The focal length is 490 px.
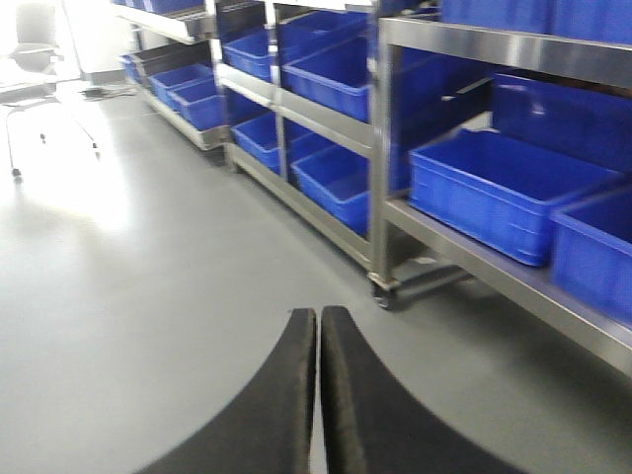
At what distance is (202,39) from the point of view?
8.047 ft

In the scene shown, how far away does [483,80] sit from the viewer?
1538 mm

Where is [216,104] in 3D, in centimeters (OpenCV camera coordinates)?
(-52.3, -62.4, 260.1)

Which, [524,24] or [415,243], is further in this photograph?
[415,243]

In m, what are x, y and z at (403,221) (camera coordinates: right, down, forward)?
(0.248, 0.001, 1.371)

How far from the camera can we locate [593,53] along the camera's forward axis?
0.76 m

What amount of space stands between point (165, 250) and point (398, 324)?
0.99 m

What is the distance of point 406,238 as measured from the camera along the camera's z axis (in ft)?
5.14

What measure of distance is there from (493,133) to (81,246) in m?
1.63

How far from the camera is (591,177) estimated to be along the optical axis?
1.20m

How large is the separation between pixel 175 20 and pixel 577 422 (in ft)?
7.83

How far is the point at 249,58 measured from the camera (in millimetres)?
2040

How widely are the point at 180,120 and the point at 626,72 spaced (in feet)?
8.16

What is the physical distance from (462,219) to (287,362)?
1.21 meters

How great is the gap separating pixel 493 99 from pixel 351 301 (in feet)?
2.55

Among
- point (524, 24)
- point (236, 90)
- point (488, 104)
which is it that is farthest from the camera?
point (236, 90)

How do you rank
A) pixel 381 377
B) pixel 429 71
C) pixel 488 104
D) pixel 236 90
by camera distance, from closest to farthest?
pixel 381 377
pixel 429 71
pixel 488 104
pixel 236 90

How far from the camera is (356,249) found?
1.69 meters

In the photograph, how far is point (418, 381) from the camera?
4.331 ft

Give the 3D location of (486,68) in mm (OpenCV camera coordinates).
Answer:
(539, -482, 1549)

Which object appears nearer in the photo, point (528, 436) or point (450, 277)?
point (528, 436)

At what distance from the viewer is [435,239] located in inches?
49.60

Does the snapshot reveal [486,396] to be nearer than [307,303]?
Yes
